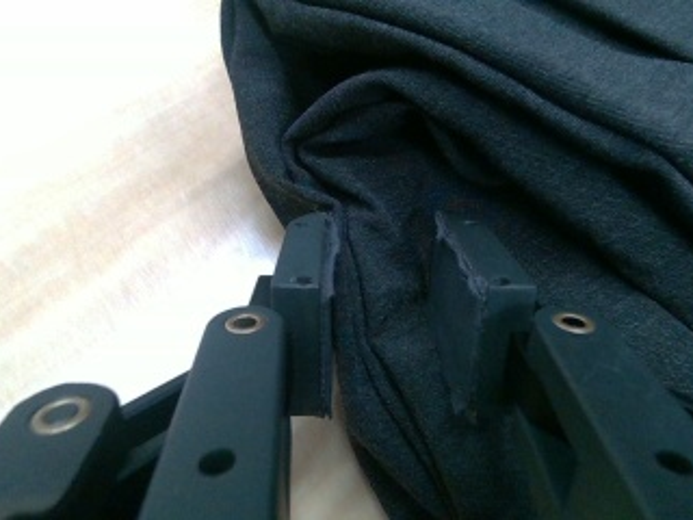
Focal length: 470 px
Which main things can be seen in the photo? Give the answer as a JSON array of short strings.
["robot gripper", "dark cloth", "light wood-look surface"]

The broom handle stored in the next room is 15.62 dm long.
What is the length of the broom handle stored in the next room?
The broom handle is 15.62 dm long.

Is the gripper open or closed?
The gripper is open, with a gap between its two fingers.

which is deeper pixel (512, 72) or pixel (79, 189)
pixel (79, 189)

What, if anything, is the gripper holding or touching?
The gripper isn't gripping anything, but its fingers are at the dark fabric and may be touching it.

